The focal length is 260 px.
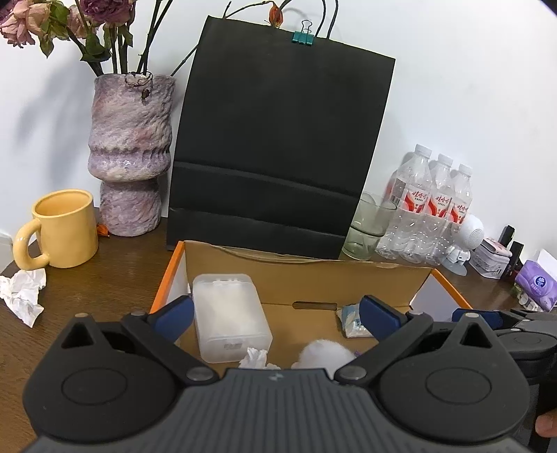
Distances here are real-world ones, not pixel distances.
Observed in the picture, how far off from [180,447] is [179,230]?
0.337 m

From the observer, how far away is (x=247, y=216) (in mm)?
352

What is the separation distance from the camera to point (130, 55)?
1.051ft

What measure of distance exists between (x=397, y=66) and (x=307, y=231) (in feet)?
1.133

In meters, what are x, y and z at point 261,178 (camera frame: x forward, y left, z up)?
(0.332, 0.021, 0.072)

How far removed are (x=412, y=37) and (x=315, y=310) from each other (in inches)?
19.79

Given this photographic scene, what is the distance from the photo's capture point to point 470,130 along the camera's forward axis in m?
0.413

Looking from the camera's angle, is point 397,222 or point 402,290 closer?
point 402,290

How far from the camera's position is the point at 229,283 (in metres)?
0.254

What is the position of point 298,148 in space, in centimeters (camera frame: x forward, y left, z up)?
(31.7, -2.7, 10.9)

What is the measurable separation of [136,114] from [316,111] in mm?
231

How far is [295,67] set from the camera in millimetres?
275

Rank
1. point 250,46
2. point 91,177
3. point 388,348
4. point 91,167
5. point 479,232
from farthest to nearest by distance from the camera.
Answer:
point 479,232, point 91,177, point 91,167, point 250,46, point 388,348

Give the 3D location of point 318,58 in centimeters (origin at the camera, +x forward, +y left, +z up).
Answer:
(27.0, -5.2, 22.2)

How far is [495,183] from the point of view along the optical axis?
0.474 m

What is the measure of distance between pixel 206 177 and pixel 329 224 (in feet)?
0.593

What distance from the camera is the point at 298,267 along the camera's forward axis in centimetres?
28.4

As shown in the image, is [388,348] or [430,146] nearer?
[388,348]

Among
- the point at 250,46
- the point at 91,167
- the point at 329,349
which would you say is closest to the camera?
the point at 329,349

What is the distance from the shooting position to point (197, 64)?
25.8 centimetres

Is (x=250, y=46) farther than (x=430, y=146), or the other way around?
(x=430, y=146)

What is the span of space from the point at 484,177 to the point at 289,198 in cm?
50.2

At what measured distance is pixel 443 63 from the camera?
0.349m
